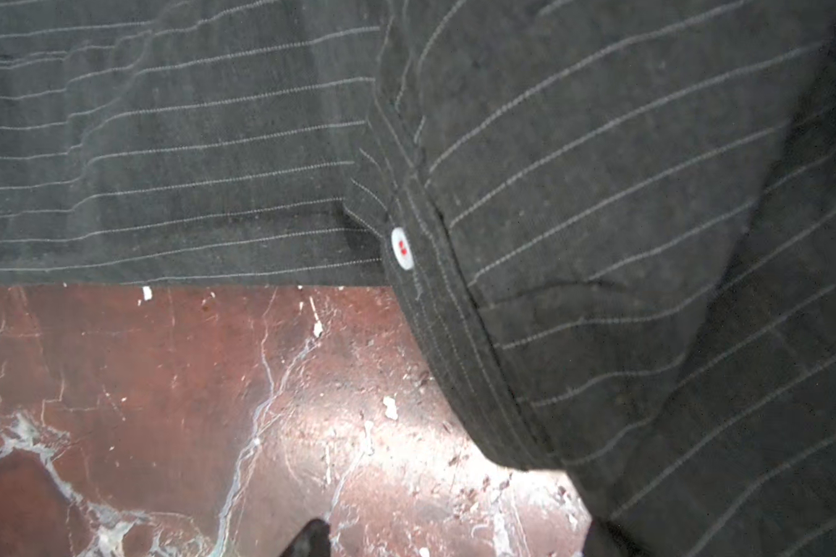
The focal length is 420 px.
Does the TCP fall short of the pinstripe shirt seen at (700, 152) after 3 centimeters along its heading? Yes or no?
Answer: No.
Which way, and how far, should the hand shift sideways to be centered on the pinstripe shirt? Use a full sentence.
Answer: Taken left-right from the claw, the pinstripe shirt is located 4.6 centimeters right.
